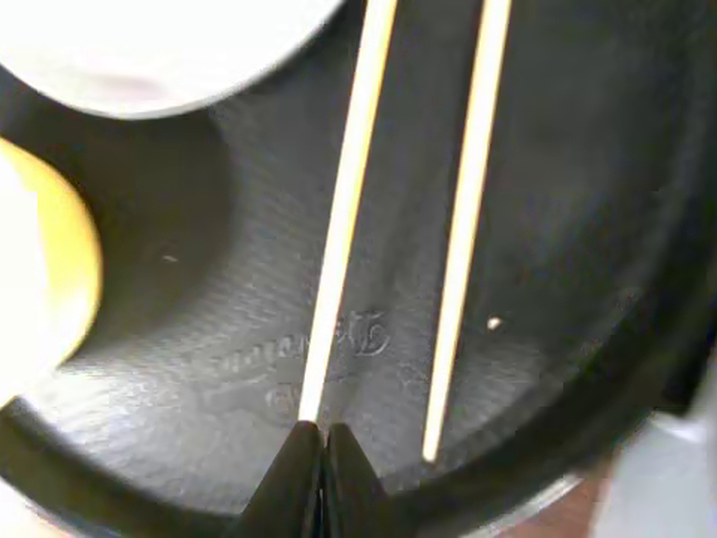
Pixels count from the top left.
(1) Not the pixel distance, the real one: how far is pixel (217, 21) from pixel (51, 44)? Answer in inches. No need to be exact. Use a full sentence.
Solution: Measured in 3D, the distance from pixel (217, 21) to pixel (51, 44) is 3 in.
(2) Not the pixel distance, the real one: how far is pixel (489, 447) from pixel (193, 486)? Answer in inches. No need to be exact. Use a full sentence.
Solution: Measured in 3D, the distance from pixel (489, 447) to pixel (193, 486) is 5 in.
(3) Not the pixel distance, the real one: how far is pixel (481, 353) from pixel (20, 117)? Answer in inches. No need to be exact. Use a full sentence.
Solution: Measured in 3D, the distance from pixel (481, 353) to pixel (20, 117) is 8 in.
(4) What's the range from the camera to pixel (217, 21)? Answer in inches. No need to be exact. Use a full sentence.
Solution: The z-distance from the camera to pixel (217, 21) is 7 in.
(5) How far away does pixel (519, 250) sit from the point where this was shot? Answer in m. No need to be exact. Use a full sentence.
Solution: Relative to the camera, pixel (519, 250) sits at a depth of 0.17 m.
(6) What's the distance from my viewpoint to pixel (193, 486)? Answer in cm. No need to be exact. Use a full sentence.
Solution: Along the camera's viewing axis, pixel (193, 486) is 20 cm out.
